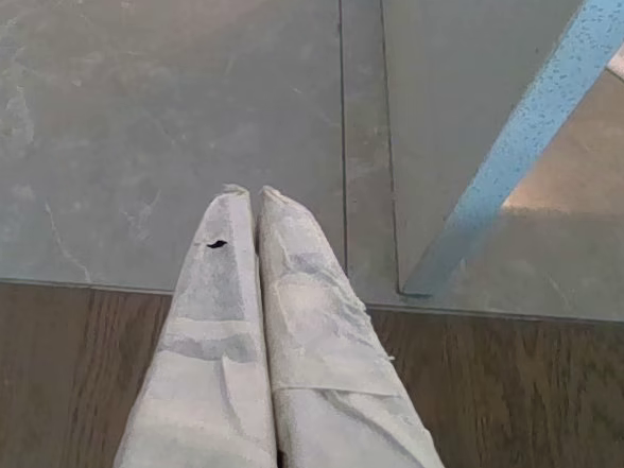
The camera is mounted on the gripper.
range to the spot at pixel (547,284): 87.9 centimeters
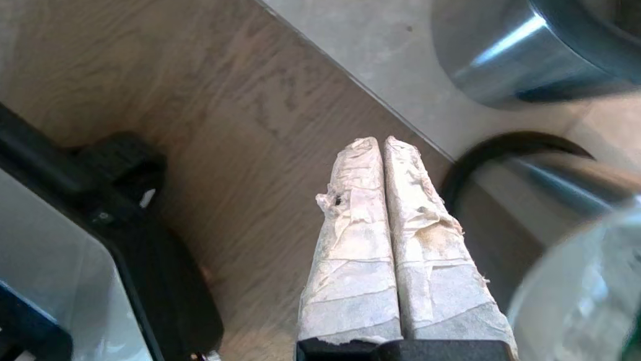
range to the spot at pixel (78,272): 36.1 centimeters
